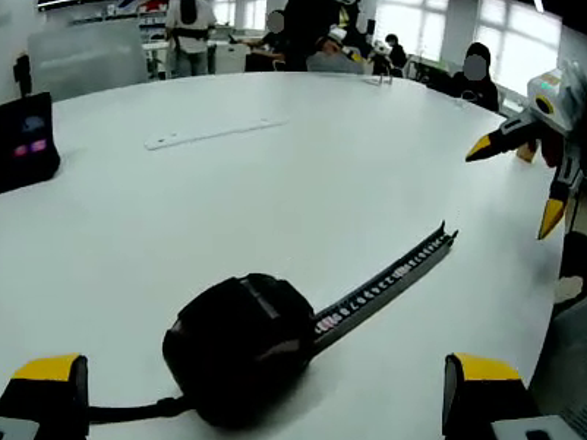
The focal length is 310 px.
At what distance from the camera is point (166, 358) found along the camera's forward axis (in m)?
0.140

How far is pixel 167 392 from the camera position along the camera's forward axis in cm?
17.0

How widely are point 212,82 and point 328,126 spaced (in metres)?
0.535

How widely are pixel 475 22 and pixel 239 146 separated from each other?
598.2 centimetres

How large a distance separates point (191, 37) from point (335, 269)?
9.993ft

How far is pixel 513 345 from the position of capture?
226mm

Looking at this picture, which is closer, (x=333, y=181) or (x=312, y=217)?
(x=312, y=217)

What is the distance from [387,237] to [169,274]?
23.5cm

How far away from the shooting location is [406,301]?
26.6 centimetres

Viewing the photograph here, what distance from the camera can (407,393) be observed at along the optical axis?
0.191m

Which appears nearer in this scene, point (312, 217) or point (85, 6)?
point (312, 217)

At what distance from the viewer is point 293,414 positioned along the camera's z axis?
17.4 cm

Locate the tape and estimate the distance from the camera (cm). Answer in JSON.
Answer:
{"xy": [239, 342], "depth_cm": 12.6}

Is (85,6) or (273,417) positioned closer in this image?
(273,417)

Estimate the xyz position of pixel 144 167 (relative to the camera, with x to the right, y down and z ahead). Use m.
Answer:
(-0.217, -0.077, 0.412)

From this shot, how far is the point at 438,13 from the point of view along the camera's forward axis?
4.500 m

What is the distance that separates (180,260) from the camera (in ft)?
0.894

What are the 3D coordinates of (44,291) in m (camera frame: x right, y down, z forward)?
(-0.223, 0.066, 0.208)
